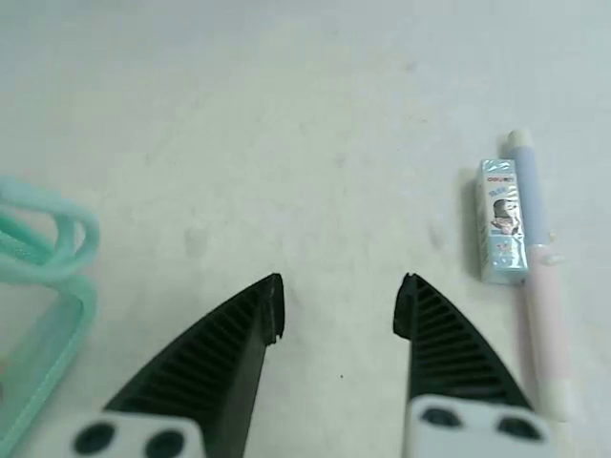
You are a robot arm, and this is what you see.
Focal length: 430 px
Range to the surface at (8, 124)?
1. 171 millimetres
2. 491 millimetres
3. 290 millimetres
3.
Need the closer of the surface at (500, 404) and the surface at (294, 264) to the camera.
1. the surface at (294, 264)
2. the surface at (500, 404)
2.
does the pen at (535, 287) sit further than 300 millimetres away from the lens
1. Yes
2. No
2.
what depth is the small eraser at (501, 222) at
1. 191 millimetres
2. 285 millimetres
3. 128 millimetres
1.
